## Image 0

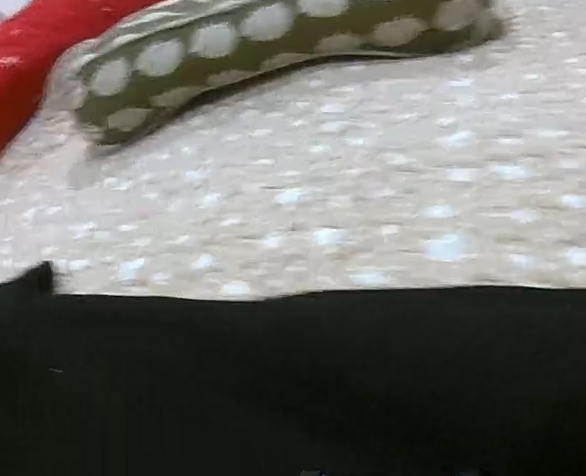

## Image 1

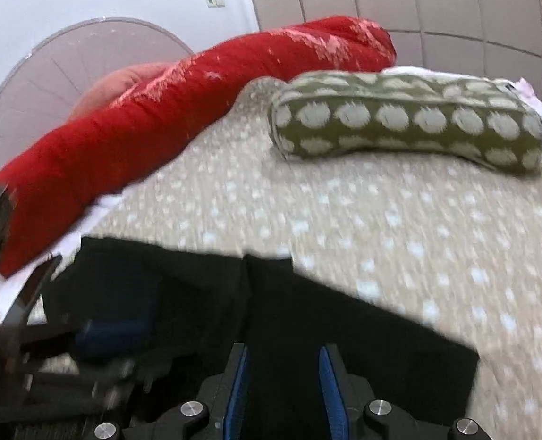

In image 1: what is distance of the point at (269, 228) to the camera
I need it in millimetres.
I'd estimate 299mm.
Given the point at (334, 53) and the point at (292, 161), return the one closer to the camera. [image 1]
The point at (292, 161) sits closer.
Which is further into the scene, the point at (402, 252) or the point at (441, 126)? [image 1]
It would be the point at (441, 126).
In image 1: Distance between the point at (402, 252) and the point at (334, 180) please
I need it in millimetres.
149mm or so.
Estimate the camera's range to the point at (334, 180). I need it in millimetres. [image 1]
About 353mm from the camera.
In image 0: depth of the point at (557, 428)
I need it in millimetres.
It's 111mm away.
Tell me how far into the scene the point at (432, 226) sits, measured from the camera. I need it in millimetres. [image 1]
Roughly 249mm.
